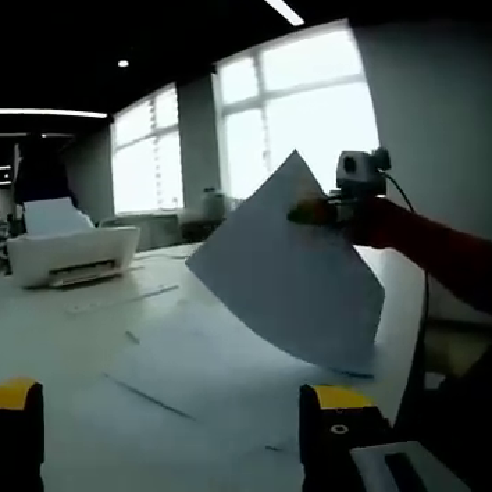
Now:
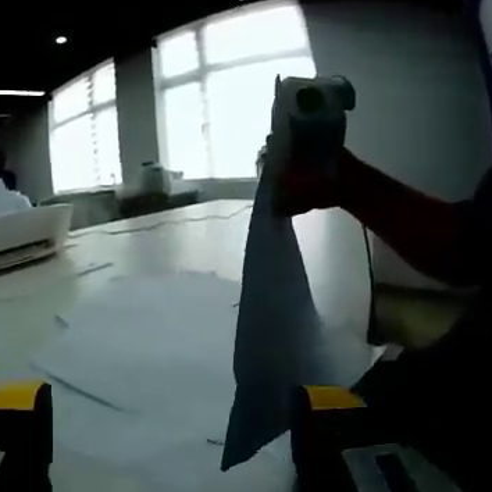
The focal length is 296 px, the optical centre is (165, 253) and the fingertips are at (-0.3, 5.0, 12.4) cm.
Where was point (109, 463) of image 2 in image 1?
[176, 464]
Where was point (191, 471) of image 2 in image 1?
[246, 474]
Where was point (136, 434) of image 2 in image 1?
[203, 439]
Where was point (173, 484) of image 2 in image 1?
[231, 483]
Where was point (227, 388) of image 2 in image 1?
[287, 402]
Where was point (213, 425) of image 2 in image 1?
[271, 434]
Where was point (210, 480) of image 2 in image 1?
[262, 481]
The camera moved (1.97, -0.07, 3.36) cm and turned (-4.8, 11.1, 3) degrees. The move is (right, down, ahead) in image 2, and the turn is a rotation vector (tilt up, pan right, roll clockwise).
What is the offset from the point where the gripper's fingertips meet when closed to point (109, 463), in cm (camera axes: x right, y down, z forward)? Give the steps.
In image 1: (176, 464)
Lens distortion: too large to triangulate
Depth ≈ 17.3 cm
Right of the camera ≈ -4.1 cm
Down from the camera ≈ 15.3 cm
Offset = (right, down, depth) - fingertips = (-4.1, 15.3, 17.3) - (-0.3, 5.0, 12.4) = (-3.8, 10.3, 4.9) cm
Would closing now pinch that exact spot? no
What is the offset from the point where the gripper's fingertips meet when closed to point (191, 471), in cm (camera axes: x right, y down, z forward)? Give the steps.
In image 1: (246, 474)
Lens distortion: too large to triangulate
Depth ≈ 16.4 cm
Right of the camera ≈ 1.8 cm
Down from the camera ≈ 15.2 cm
Offset = (right, down, depth) - fingertips = (1.8, 15.2, 16.4) - (-0.3, 5.0, 12.4) = (2.1, 10.2, 4.0) cm
Would closing now pinch that exact spot? no
